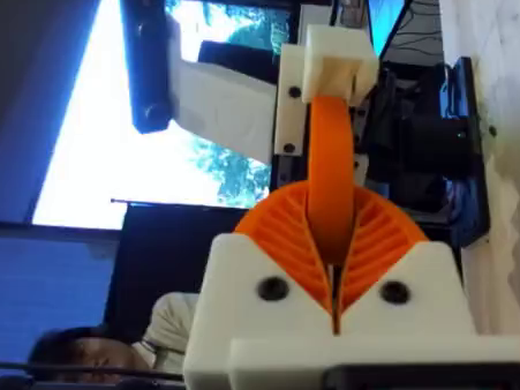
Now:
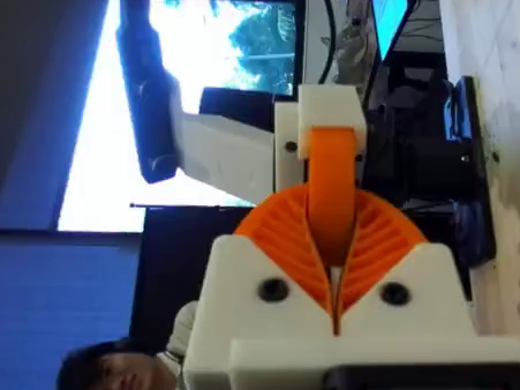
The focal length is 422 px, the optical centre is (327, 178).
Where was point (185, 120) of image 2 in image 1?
[183, 67]
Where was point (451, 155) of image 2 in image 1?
[448, 129]
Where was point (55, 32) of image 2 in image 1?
[45, 24]
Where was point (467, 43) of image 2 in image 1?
[465, 26]
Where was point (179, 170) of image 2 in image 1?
[172, 121]
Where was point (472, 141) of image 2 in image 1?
[468, 119]
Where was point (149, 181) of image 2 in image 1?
[141, 131]
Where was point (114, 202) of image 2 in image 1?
[95, 196]
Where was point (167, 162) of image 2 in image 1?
[157, 111]
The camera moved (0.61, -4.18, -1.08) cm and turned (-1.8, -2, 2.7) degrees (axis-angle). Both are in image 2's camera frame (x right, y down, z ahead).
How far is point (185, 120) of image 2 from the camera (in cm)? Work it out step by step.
In image 1: (183, 67)
Lens distortion: small
With the camera's turn undone = (183, 67) rotated by (1.8, 2, -2.7) degrees = (193, 61)
Shift in y = 61 - 120 = -59 px
Pixels from centre = 61 - 178 = -117 px
Depth = (focal length * move down - pixels from centre * move ahead) / shift = (422 * (-4.18) - (-117) * (-1.08)) / (-59) = (-1763.96 - 126.36) / (-59) = -1890.32 / (-59) = 32.0 cm
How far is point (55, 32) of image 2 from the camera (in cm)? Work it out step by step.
In image 1: (45, 24)
Lens distortion: small
With the camera's turn undone = (45, 24) rotated by (1.8, 2, -2.7) degrees = (56, 26)
Shift in y = 26 - 32 = -6 px, too small to triangulate
Depth by eye ~ 272.3 cm
